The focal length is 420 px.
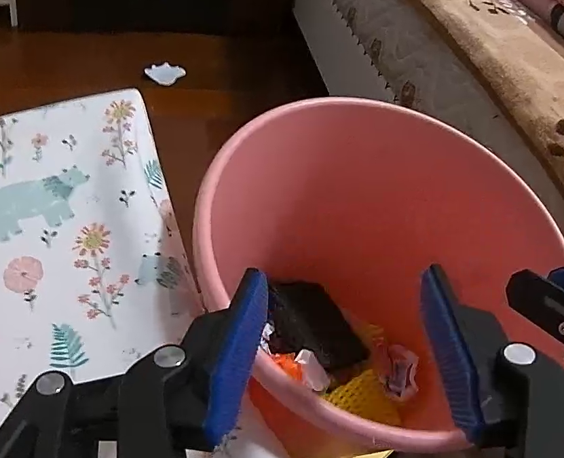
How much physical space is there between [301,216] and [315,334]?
0.11 meters

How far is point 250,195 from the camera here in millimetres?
246

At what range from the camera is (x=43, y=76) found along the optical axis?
1.00 m

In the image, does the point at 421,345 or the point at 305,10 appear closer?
the point at 421,345

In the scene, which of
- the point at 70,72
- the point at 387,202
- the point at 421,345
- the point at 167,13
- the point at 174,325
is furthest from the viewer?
the point at 167,13

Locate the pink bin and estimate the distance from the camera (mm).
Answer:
[385, 201], 319 mm

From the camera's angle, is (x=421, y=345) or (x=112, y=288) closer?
(x=112, y=288)

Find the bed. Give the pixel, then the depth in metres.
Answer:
(555, 93), 0.414 metres

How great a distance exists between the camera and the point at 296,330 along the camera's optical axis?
14.06 inches

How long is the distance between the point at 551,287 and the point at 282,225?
0.661 feet

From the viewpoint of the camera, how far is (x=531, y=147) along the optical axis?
412 mm

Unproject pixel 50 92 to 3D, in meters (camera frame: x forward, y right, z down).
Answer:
(0.972, -0.645, -0.339)

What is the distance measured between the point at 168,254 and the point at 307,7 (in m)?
1.12

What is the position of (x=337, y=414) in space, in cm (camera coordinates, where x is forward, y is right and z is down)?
(14.2, 1.8, 6.8)

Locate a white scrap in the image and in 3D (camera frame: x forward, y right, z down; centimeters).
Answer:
(165, 72), at (108.0, -33.7, -42.0)

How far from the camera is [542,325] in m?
0.14

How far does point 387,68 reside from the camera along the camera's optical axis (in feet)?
2.35

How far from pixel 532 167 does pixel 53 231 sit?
47.2 cm

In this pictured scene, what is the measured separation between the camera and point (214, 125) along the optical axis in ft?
3.27

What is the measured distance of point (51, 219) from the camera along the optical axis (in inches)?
8.27
